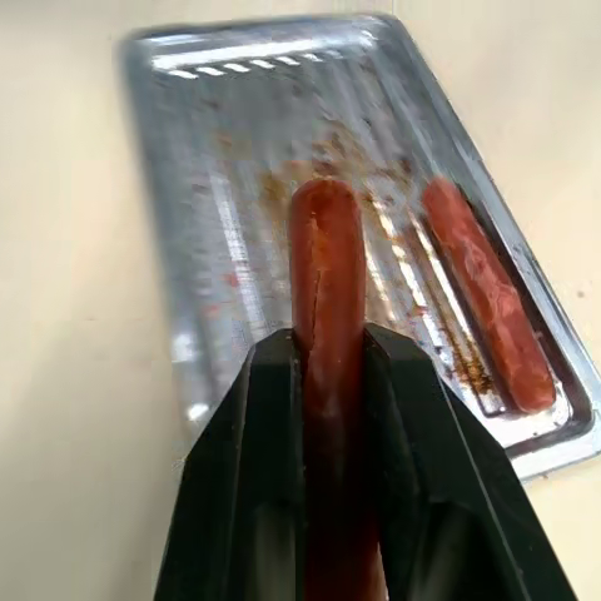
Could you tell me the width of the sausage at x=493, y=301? 1.6 centimeters or so.
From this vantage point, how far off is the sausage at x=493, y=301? I'd estimate 17.2 centimeters.
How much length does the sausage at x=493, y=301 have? About 9.3 centimeters.
